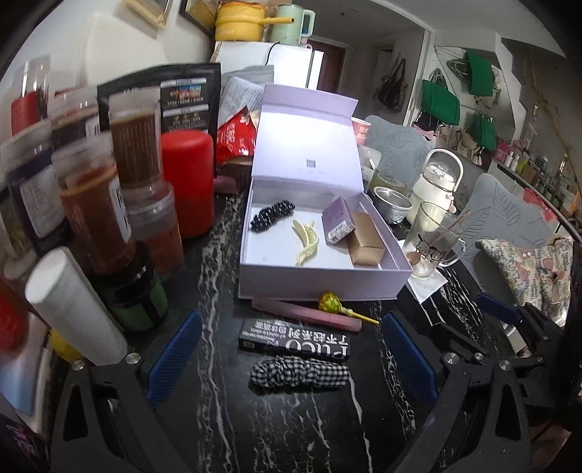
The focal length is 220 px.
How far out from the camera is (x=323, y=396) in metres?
0.184

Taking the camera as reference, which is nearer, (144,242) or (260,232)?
(144,242)

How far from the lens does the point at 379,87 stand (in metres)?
1.803

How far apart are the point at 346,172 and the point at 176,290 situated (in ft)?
1.224

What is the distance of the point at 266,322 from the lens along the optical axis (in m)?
0.243

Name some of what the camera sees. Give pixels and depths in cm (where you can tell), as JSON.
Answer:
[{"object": "gold carton", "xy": [365, 238], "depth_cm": 32.7}, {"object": "pink stick", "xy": [305, 314], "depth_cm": 24.5}, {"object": "glass mug", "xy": [429, 243]}, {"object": "yellow lollipop", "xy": [333, 303], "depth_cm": 25.0}, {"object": "white bottle", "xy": [436, 185], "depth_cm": 38.7}, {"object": "open lilac box", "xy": [320, 284], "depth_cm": 25.5}]

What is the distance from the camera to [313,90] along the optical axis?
0.419 m

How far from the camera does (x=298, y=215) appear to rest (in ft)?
1.355

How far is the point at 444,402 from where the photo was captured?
0.142ft

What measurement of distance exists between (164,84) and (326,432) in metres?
0.509

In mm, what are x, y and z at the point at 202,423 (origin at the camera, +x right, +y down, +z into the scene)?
(-79, 161, 143)

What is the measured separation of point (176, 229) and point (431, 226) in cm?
34.5

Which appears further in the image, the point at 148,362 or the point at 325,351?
the point at 325,351

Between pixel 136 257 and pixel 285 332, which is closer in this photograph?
pixel 136 257

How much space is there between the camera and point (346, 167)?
430 mm

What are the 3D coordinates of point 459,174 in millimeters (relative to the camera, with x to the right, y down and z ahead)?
(369, -155, 363)

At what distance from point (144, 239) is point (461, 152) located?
2723mm

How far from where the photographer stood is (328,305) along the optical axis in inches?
9.78
